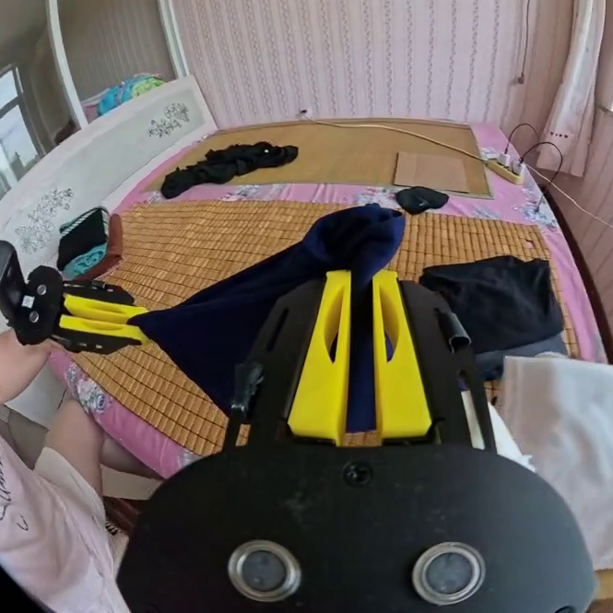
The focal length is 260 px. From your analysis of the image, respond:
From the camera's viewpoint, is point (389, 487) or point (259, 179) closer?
point (389, 487)

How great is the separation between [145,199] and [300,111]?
1.261 metres

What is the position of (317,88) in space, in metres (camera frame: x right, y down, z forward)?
(0.011, -1.489, 1.390)

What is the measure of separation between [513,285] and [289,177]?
3.509 feet

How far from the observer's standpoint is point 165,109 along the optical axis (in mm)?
1434

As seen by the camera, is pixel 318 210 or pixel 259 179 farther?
pixel 259 179

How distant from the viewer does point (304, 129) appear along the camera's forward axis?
59.89 inches

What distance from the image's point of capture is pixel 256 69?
1.388m

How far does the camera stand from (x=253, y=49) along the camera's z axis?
4.110ft

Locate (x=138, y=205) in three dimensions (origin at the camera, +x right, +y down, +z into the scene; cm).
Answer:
(-103.9, -55.9, 133.5)

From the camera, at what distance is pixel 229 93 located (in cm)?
162.9

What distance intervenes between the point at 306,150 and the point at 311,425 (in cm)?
150.6

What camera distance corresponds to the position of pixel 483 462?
0.141 ft

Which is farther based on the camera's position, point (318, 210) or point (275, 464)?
point (318, 210)

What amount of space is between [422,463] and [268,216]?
100.9cm

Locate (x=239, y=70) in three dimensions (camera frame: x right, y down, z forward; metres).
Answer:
(-0.610, -1.729, 1.431)

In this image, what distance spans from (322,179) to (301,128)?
33.04 inches

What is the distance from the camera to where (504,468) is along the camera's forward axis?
4.0 cm

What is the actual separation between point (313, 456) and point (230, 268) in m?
0.831

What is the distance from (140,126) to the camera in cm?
133.4

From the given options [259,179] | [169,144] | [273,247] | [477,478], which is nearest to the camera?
[477,478]

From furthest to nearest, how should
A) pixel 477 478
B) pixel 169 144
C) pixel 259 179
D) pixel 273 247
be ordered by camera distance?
pixel 169 144 → pixel 259 179 → pixel 273 247 → pixel 477 478

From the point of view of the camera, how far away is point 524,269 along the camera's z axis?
1.036 feet
